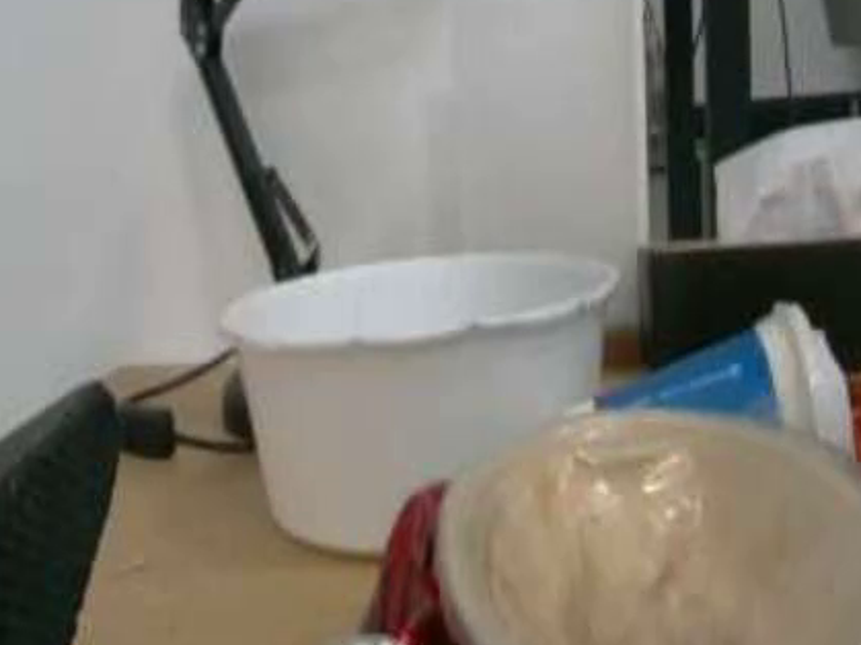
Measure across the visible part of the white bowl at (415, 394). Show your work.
Actual size ≈ 17.7 cm
Edges: (258, 437), (601, 344)
Size in the image = √((601 − 258)² + (437 − 344)²) = 355 px
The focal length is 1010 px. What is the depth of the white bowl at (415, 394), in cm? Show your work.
Depth = focal length × actual size / size in the image = 1010 × 17.7 / 355 = 50.4 cm
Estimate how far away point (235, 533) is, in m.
0.551
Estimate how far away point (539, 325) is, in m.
0.476
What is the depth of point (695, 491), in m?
0.390
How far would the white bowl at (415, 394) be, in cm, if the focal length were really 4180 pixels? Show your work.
Depth = focal length × actual size / size in the image = 4180 × 17.7 / 355 = 208.4 cm
